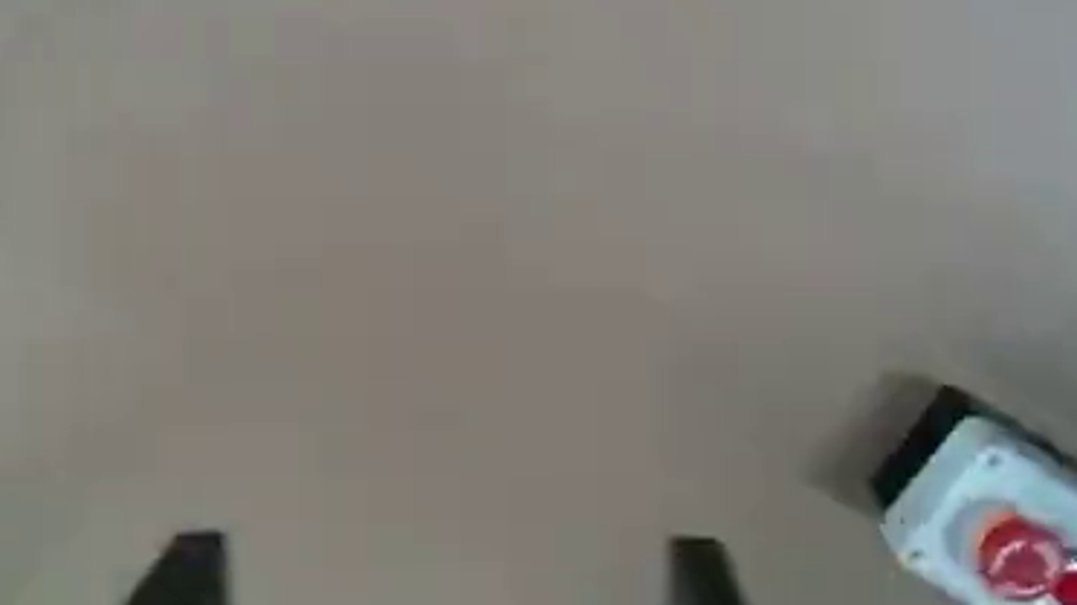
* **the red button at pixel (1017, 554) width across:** 3.5 cm
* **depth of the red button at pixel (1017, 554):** 49.0 cm
